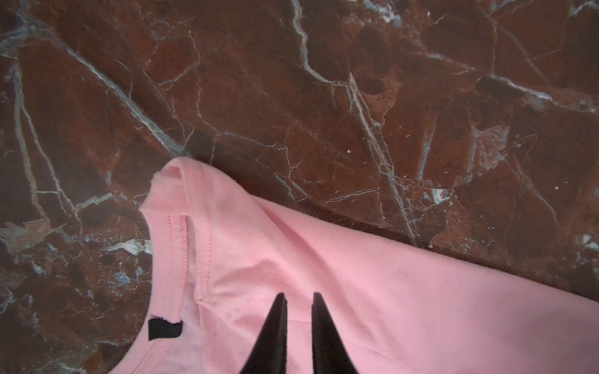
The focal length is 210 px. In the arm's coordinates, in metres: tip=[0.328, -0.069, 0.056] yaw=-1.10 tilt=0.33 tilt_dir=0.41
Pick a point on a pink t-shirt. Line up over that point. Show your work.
Pink t-shirt: at (429, 313)
Spot straight below the gripper: (295, 262)
Error right in the image ≈ 0.094 m
Error up in the image ≈ -0.040 m
Image right, in the arm's axes = (cos(yaw), sin(yaw)) = (cos(-1.10), sin(-1.10)) = (0.454, -0.891)
Image up, in the arm's axes = (-sin(yaw), cos(yaw)) = (0.891, 0.454)
Move = error right × image right + error up × image up = 0.094 × (0.454, -0.891) + (-0.040) × (0.891, 0.454) = (0.007, -0.102) m
Target = tip + move = (0.328, -0.069) + (0.007, -0.102) = (0.335, -0.171) m
Distance to move = √(0.007² + (-0.102)²) = 0.102 m
Lined up already (within 0.02 m)? 0.102 ≥ 0.02, so no
